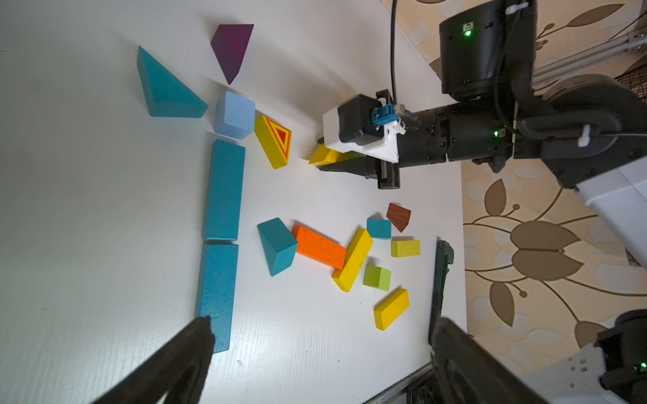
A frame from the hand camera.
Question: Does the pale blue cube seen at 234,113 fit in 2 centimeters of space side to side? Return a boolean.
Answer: false

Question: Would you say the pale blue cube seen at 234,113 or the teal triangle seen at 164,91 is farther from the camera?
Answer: the pale blue cube

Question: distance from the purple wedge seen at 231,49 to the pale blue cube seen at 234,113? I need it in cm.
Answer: around 6.0 centimeters

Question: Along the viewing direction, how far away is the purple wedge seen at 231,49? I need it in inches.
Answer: around 8.6 inches

